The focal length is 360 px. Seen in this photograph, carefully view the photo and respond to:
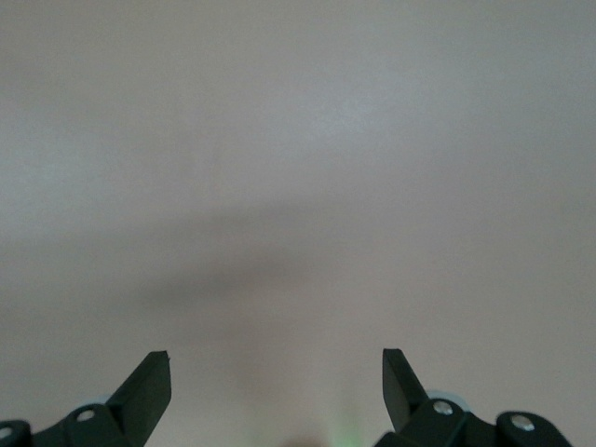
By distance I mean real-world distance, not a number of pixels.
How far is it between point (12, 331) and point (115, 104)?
0.462 meters

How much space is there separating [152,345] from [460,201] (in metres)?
0.608

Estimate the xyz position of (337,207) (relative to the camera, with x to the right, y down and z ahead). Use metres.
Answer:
(0.063, -0.030, 0.612)

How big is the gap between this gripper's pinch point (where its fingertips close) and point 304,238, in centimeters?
46.1

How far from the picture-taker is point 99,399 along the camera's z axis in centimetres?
68.3

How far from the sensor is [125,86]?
1.891 ft

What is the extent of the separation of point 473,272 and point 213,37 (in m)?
0.584

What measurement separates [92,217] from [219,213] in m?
0.220

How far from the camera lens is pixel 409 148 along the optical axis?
591mm

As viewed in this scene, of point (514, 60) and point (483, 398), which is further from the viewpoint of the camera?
point (483, 398)

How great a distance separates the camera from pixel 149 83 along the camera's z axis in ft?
1.887

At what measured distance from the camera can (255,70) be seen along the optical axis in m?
0.570

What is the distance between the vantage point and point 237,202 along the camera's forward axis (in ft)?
2.008

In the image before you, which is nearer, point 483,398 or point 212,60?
point 212,60

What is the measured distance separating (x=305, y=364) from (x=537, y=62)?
640 mm

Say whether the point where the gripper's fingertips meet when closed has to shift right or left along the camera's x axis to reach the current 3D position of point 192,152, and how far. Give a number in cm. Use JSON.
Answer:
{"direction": "left", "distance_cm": 16.8}

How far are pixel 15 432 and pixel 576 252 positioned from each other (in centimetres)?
76.8

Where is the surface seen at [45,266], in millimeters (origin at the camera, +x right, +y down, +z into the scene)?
(-455, 75, 636)

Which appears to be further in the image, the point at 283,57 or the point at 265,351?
the point at 265,351

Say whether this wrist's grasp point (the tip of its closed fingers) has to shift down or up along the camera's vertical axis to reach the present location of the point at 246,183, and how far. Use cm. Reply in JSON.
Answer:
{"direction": "up", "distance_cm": 12.9}

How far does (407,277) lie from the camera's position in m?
0.635

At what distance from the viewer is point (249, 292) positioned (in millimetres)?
643

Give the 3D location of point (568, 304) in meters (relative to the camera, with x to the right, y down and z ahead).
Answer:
(0.481, 0.142, 0.641)

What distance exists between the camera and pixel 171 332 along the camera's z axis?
0.658 meters

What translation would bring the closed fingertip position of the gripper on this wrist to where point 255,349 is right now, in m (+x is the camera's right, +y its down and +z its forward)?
(-0.072, 0.170, 0.500)
